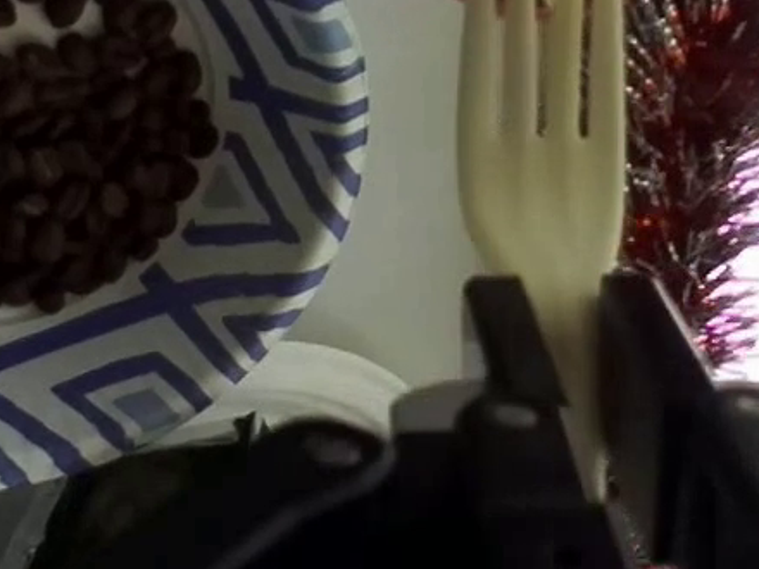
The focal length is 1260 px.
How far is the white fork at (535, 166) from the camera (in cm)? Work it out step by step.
Actual size ≈ 2.2 cm
Endpoints: (459, 166), (625, 166)
Apparent size = 625 - 459 = 166 px
Distance from the camera = focal length × actual size / apparent size = 1260 × 2.2 / 166 = 16.7 cm
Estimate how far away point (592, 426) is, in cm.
15.7
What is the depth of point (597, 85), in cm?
17.3
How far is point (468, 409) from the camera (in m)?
0.130
